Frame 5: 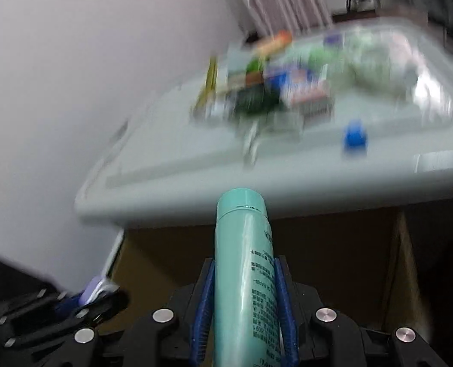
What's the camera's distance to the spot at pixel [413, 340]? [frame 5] 5.2 cm
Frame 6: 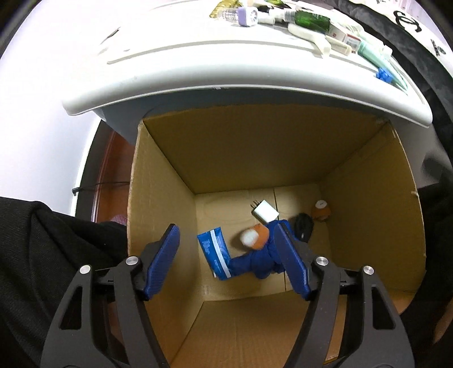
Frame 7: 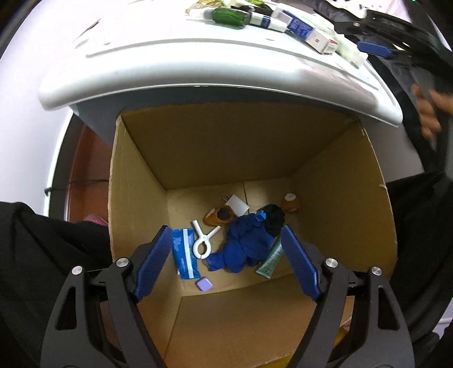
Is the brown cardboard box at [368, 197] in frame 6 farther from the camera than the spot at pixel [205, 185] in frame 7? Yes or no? no
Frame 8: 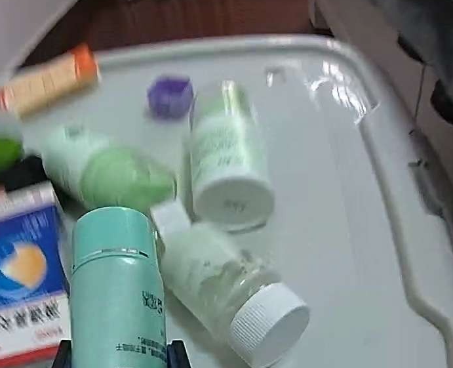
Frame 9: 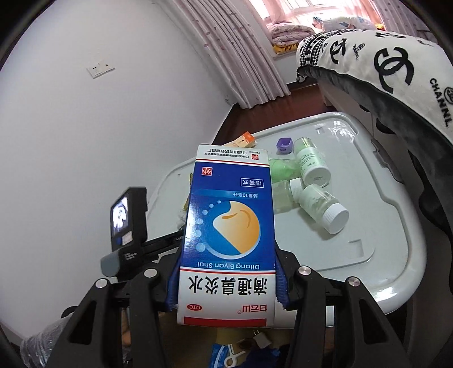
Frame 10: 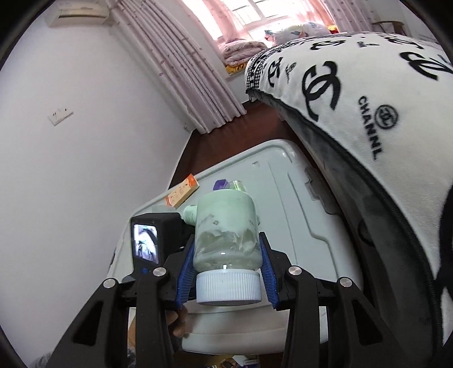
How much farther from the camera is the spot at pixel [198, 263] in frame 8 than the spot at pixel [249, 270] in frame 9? 9.8 cm
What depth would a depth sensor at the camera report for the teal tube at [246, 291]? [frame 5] 9.4 cm
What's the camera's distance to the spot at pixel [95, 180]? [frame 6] 44.8 cm
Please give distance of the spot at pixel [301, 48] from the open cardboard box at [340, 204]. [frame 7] 28.7 cm
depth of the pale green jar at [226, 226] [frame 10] 9.4 cm
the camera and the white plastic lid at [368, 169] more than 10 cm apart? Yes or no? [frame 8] yes
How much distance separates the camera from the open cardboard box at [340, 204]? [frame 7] 29.4 cm
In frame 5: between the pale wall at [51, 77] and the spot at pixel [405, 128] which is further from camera the pale wall at [51, 77]
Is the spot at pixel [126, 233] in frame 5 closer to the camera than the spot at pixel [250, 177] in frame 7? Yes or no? yes
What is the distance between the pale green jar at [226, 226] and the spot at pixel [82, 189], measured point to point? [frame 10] 89.0 cm
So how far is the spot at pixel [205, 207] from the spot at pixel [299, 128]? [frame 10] 28.2 cm
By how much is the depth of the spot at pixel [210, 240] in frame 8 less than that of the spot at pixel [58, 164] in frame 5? 41.9 cm
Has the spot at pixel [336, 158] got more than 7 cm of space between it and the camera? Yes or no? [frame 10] yes
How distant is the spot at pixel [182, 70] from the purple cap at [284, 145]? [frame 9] 133.7 cm
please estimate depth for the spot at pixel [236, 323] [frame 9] 7.1 cm
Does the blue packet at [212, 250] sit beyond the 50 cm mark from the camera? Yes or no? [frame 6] no
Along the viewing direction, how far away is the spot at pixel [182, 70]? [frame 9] 114.7 cm
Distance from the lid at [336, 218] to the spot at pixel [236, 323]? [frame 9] 17.1 cm
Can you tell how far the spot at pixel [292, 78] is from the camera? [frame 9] 149.6 cm
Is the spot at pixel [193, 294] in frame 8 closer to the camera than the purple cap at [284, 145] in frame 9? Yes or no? yes
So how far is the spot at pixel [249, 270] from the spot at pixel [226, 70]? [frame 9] 197.0 cm
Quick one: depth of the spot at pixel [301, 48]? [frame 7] 17.8 cm
